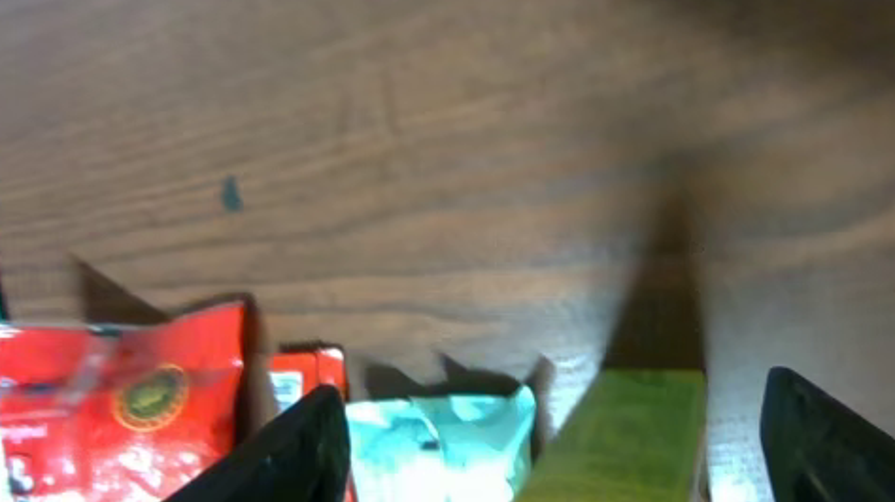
(1) How far is the packet at (116, 395) from the end effector fingertips?
Solution: approx 23.7 cm
